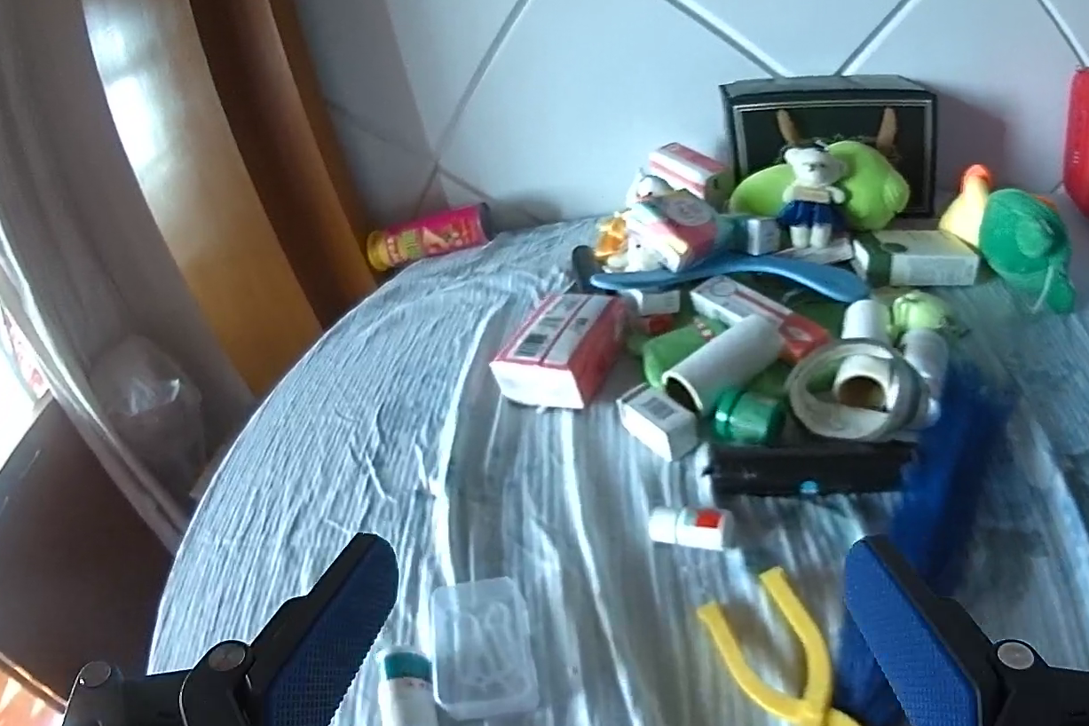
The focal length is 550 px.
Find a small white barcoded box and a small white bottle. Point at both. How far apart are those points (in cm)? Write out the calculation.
Small white barcoded box: at (650, 415), depth ~ 41.8 cm
Small white bottle: at (403, 696), depth ~ 27.1 cm
Difference in the image plane ~ 22.4 cm
Depth difference = 41.8 - 27.1 = 14.7 cm
Distance = sqrt(difference in the image plane**2 + depth difference**2) = sqrt(22.4**2 + 14.7**2) = 26.8 cm
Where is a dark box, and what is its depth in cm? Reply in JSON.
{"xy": [827, 106], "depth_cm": 57.7}
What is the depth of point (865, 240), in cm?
53.3
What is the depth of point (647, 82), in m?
0.703
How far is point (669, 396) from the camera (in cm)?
43.3
